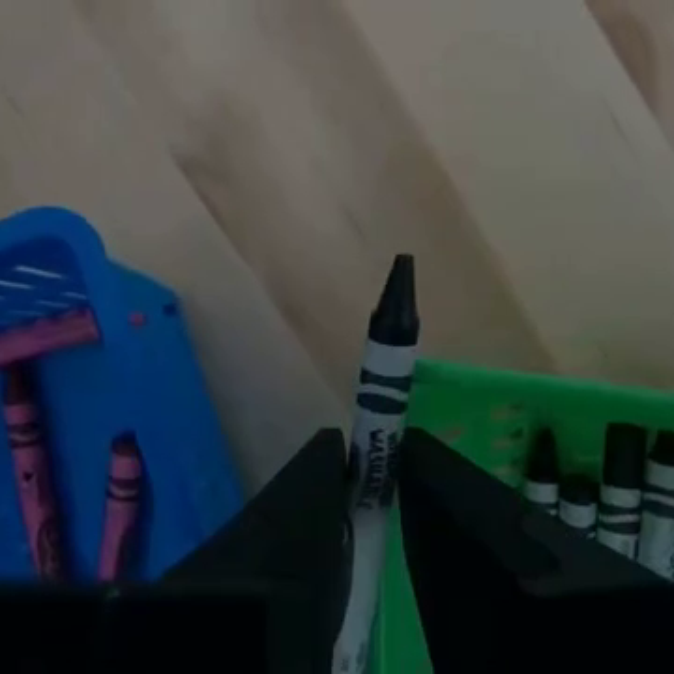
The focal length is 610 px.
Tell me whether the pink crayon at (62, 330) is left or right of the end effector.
left
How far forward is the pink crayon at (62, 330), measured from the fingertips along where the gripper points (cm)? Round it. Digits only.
4
